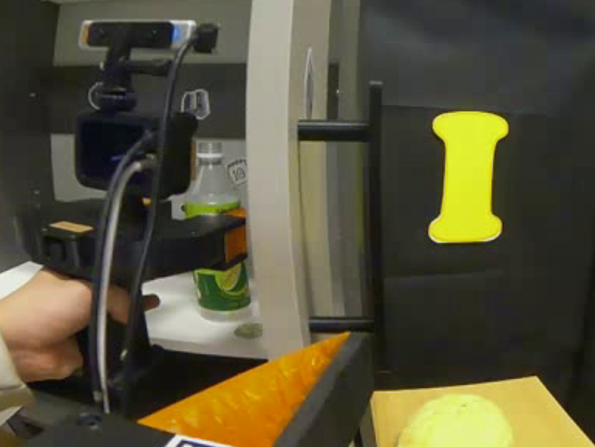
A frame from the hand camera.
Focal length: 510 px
The yellow coaster at x=455, y=441 — depth?
Answer:
The picture puts the yellow coaster at x=455, y=441 at a depth of 63.0 cm.
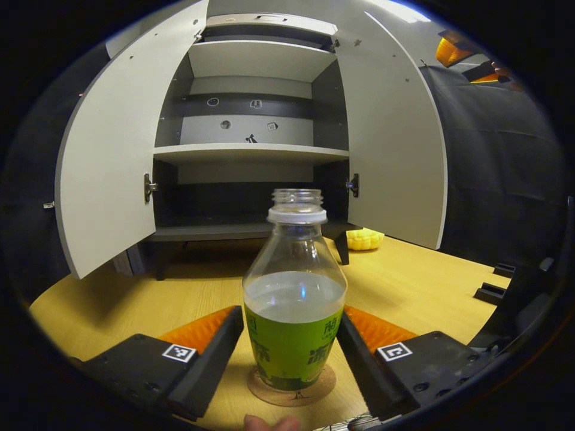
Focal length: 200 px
The table at x=144, y=299 — depth?
Answer:
The picture puts the table at x=144, y=299 at a depth of 27.0 cm.
